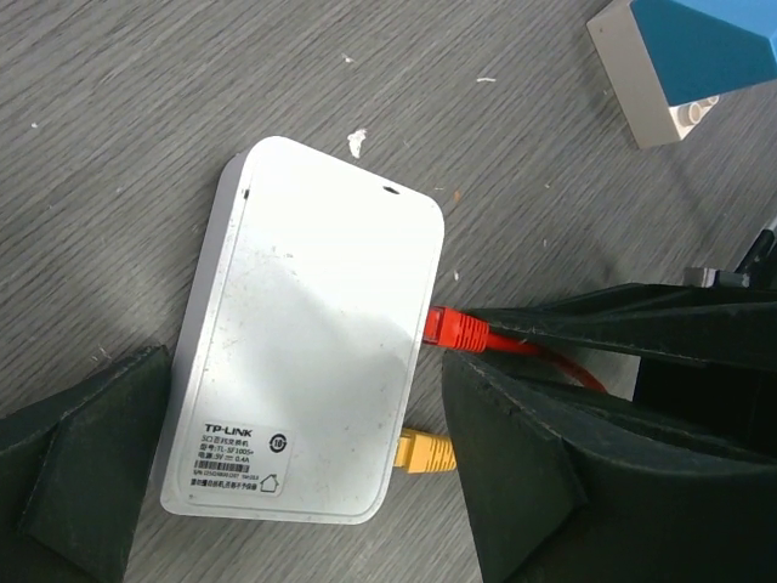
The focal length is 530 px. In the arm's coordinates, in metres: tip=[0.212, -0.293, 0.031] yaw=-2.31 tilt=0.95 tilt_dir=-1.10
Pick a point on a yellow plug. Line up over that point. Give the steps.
Yellow plug: pixel (424, 456)
Where the gripper would land: (303, 357)
Gap right in the picture ~ 0.049 m
Gap up in the picture ~ -0.037 m
Picture right, in the arm's axes = (cos(yaw), sin(yaw)) = (cos(-2.31), sin(-2.31)) = (-0.674, -0.739)
Picture up, in the arm's axes = (-sin(yaw), cos(yaw)) = (0.739, -0.674)
Move = gap right * picture right + gap up * picture up = 0.049 * (-0.674, -0.739) + (-0.037) * (0.739, -0.674) = (-0.060, -0.011) m
New position = tip + move = (0.212, -0.293) + (-0.060, -0.011) = (0.152, -0.304) m
Distance to move = sqrt((-0.060)**2 + (-0.011)**2) = 0.061 m
Already lined up (within 0.02 m)? 0.061 >= 0.02, so no
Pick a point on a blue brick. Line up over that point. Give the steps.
Blue brick: pixel (725, 45)
Where the gripper would land: (303, 357)
Gap right in the picture ~ 0.159 m
Gap up in the picture ~ 0.109 m
Picture right, in the arm's axes = (cos(yaw), sin(yaw)) = (cos(-2.31), sin(-2.31)) = (-0.674, -0.739)
Picture up, in the arm's axes = (-sin(yaw), cos(yaw)) = (0.739, -0.674)
Move = gap right * picture right + gap up * picture up = 0.159 * (-0.674, -0.739) + 0.109 * (0.739, -0.674) = (-0.027, -0.191) m
New position = tip + move = (0.212, -0.293) + (-0.027, -0.191) = (0.185, -0.484) m
Distance to move = sqrt((-0.027)**2 + (-0.191)**2) = 0.193 m
Already lined up (within 0.02 m)? 0.193 >= 0.02, so no
